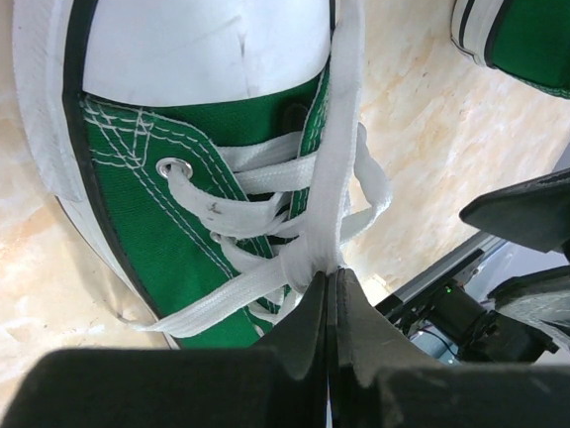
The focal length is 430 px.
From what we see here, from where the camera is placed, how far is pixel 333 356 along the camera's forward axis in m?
0.081

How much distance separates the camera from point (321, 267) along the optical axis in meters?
0.133

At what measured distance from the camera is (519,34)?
20.0 cm

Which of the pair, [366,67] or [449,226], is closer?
[366,67]

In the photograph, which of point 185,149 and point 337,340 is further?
point 185,149

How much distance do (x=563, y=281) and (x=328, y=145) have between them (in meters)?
0.085

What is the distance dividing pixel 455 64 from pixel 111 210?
0.219 metres

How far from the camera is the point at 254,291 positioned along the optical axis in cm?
14.9

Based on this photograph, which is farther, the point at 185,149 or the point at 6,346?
the point at 6,346

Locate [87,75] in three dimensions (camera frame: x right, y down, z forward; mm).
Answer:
(-44, -31, 101)

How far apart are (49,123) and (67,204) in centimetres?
3.2

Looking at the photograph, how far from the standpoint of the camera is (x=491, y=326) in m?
0.483

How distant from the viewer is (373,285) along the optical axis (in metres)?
0.399

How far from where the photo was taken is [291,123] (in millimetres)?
130

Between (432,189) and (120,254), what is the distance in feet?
0.906

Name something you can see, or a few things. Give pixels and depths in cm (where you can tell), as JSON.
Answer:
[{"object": "lace", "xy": [341, 134]}, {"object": "shoe", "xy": [171, 218], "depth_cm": 13.9}]

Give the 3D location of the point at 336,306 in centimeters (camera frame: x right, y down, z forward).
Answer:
(1.3, 2.4, 10.7)

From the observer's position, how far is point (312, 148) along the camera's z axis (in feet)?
0.426
